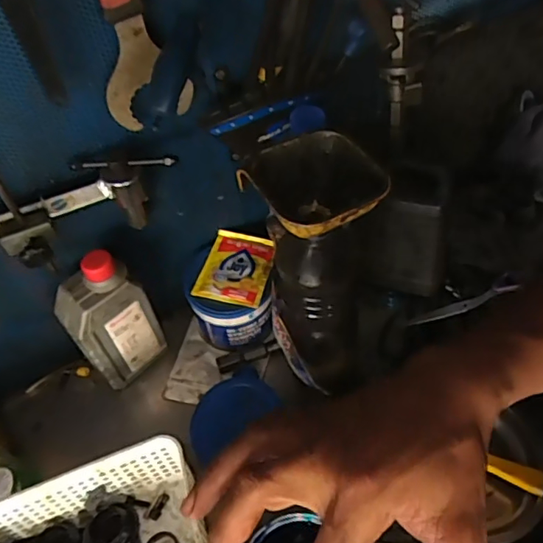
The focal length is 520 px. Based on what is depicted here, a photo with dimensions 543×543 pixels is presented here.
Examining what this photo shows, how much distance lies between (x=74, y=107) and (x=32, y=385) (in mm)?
360

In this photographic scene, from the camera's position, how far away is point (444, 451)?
272 mm

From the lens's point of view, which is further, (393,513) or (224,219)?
(224,219)

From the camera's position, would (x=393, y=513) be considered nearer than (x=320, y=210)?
Yes

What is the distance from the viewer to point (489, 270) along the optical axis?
0.613 meters

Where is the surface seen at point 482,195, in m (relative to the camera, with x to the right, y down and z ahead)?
(0.257, -0.092, 0.608)

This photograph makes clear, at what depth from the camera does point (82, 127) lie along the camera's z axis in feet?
1.541

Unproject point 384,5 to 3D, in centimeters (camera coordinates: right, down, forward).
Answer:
(9.0, -21.0, 38.4)

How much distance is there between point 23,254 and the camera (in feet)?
1.481

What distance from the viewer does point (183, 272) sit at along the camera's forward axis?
0.659 m

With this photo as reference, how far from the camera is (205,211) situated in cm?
61.4

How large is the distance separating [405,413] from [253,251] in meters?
0.366

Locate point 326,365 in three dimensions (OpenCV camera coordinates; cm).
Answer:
(6.0, 9.9, 56.4)

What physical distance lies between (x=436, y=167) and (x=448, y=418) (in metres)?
0.337

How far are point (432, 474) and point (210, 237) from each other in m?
0.433

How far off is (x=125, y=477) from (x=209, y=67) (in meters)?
0.406

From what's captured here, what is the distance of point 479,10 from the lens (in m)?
0.604

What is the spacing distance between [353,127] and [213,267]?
0.764 feet

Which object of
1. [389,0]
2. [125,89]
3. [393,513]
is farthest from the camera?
[125,89]

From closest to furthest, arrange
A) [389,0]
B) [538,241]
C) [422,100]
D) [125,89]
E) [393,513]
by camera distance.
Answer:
1. [393,513]
2. [389,0]
3. [125,89]
4. [422,100]
5. [538,241]

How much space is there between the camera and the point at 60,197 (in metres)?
0.478

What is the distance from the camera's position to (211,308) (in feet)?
1.943

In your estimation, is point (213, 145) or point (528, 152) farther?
point (528, 152)
